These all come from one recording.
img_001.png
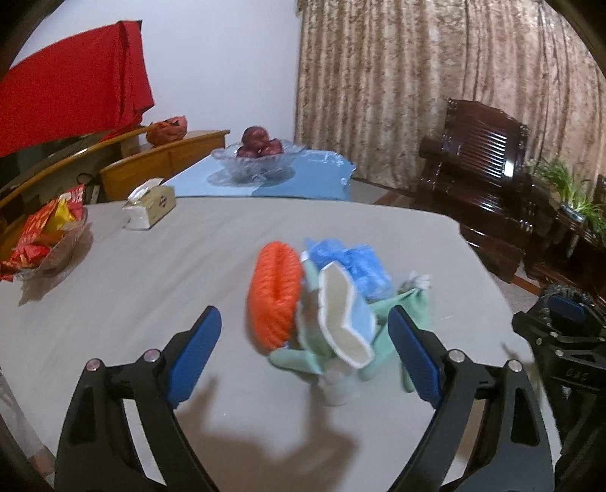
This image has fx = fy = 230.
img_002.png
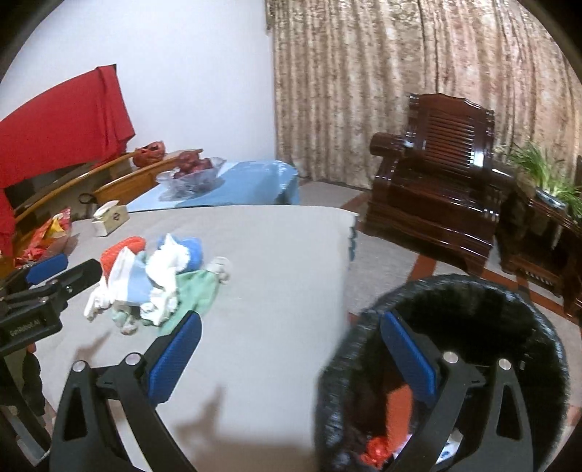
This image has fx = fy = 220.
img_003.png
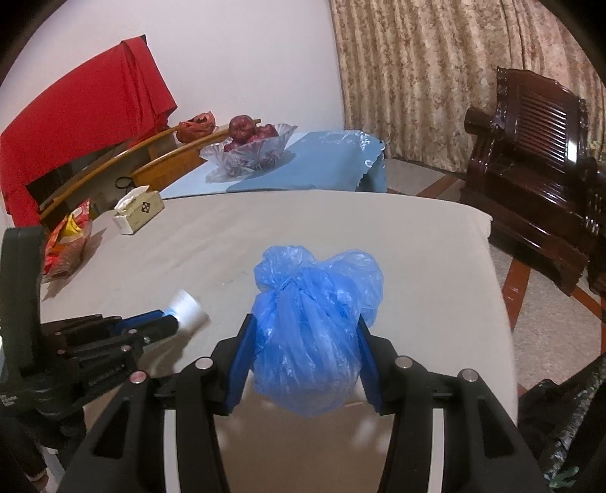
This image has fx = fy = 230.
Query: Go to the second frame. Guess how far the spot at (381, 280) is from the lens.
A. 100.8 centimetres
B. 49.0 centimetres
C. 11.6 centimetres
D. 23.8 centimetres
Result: A. 100.8 centimetres
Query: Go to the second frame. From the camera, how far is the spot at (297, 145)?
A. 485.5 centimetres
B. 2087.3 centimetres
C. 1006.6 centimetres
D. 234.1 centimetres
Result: D. 234.1 centimetres
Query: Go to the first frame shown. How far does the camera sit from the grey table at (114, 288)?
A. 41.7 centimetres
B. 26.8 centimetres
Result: B. 26.8 centimetres
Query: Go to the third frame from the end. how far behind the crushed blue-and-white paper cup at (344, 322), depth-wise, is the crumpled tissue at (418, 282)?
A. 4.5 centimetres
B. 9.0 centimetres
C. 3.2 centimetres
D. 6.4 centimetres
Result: B. 9.0 centimetres
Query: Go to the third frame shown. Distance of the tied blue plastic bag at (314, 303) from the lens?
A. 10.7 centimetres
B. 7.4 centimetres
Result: A. 10.7 centimetres
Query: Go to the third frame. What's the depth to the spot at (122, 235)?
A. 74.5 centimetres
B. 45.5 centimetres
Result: B. 45.5 centimetres
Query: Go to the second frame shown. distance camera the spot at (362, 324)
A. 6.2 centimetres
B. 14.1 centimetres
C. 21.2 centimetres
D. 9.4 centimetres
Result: C. 21.2 centimetres
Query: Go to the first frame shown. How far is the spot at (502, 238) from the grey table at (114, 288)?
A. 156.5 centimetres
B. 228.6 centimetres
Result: A. 156.5 centimetres
